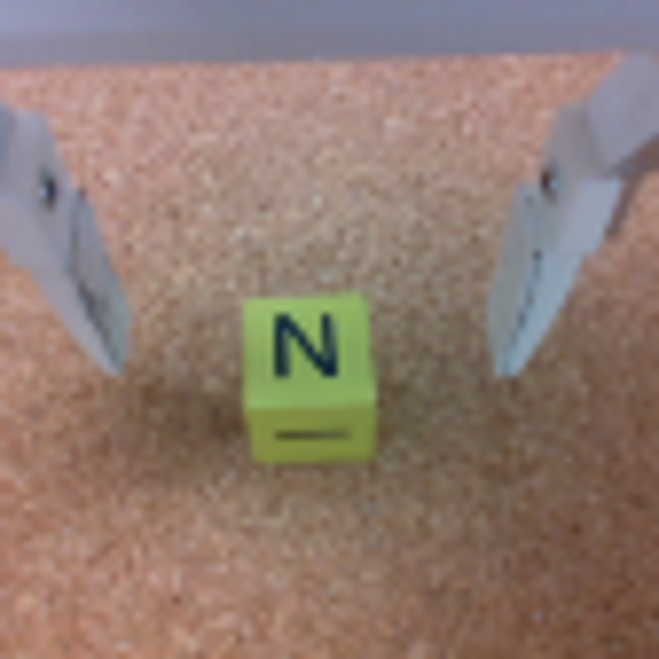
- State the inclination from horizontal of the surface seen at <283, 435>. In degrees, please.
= 90
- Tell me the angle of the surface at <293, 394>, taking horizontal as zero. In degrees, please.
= 3
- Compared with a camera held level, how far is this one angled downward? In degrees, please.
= 56
